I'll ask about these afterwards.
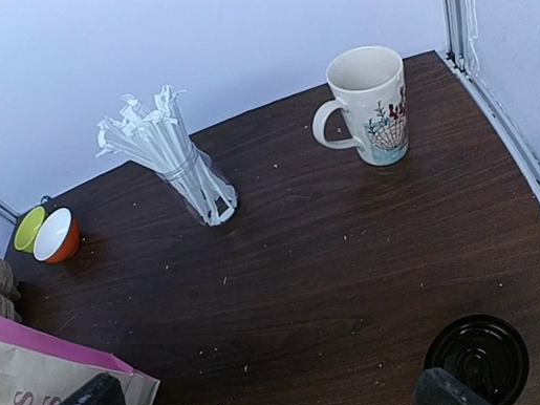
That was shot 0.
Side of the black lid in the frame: right.
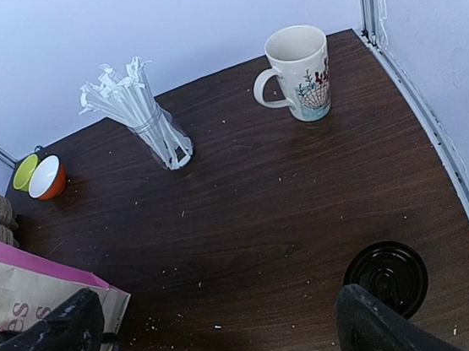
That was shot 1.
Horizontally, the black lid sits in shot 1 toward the right.
